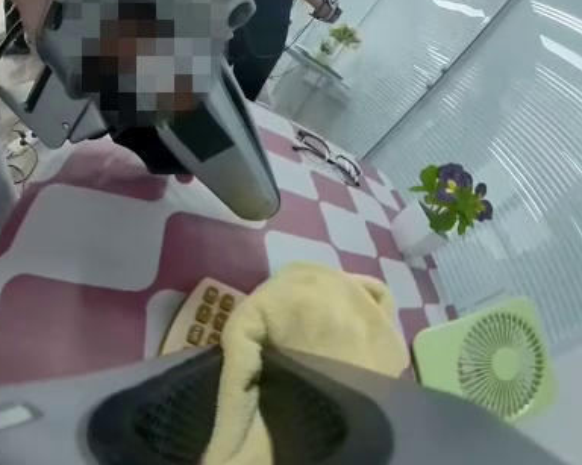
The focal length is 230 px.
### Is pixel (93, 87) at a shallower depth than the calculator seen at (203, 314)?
Yes

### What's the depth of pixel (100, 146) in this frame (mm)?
Around 139mm

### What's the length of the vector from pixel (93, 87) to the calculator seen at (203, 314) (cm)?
Around 12.2cm

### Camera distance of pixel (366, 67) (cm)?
Around 134.0cm

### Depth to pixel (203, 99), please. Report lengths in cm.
Around 7.8cm

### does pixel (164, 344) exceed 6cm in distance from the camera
Yes

